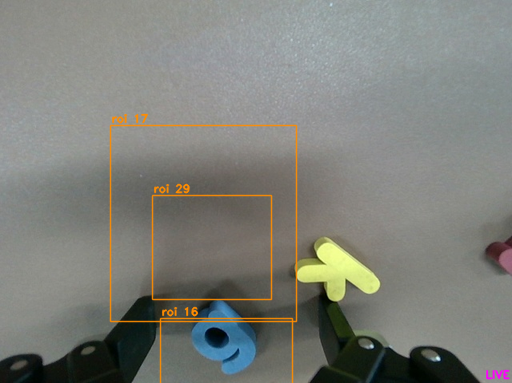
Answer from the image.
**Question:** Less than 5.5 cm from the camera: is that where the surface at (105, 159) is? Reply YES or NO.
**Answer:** NO

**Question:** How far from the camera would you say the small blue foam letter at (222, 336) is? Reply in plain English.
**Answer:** The depth is 15 cm.

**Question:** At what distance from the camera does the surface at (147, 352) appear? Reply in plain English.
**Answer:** It's roughly 14 cm from the lens.

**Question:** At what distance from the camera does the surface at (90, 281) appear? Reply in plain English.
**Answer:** 14 cm from the camera.

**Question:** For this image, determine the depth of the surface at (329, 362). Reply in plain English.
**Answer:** 13 cm, roughly.

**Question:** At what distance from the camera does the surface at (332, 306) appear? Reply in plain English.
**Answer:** 14 cm or so.

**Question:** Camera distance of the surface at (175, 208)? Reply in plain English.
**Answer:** 13 cm or so.

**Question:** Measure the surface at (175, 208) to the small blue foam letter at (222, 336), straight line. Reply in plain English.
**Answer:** Roughly 7 cm in a straight line.

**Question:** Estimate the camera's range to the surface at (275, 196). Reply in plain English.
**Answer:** Its depth is about 13 cm.

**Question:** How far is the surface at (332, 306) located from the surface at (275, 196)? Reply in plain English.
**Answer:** That's roughly 6 cm.

